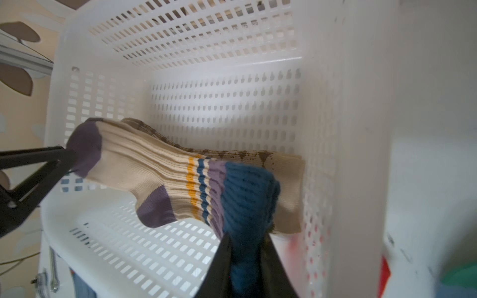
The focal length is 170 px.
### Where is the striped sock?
The striped sock is in the white plastic basket.

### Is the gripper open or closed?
Closed on the sock's cuff.

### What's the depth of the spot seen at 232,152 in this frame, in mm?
About 200 millimeters.

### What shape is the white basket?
Rectangular, with rounded corners.

